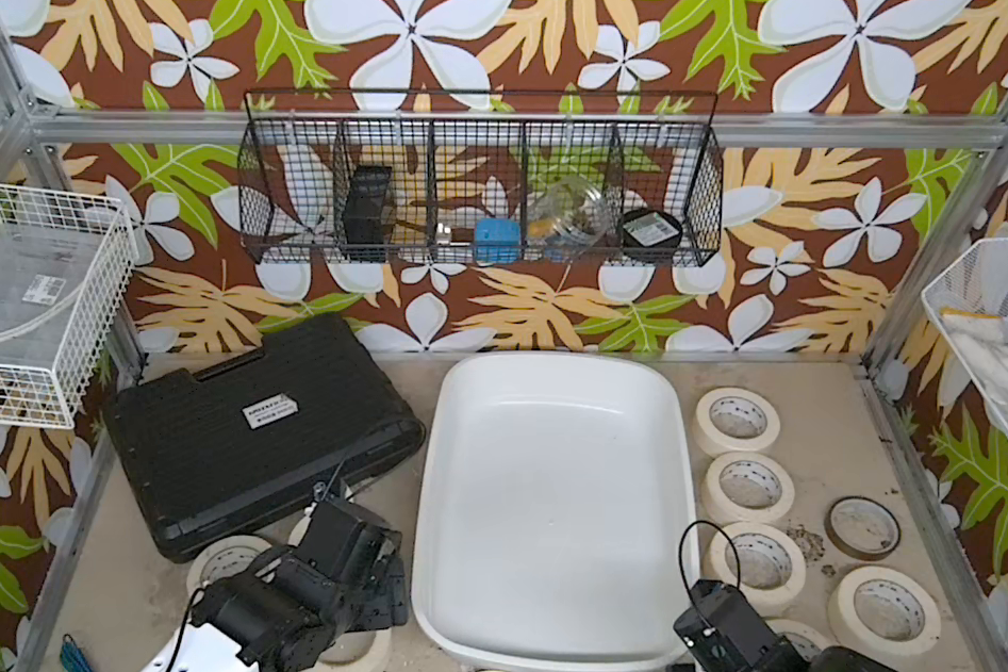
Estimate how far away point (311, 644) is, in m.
0.576
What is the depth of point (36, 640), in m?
0.990
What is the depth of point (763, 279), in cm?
116.7
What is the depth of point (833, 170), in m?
1.018
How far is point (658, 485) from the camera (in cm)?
106.8
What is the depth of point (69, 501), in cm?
110.2
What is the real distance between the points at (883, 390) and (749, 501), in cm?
38.6
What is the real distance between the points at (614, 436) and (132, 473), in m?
0.670
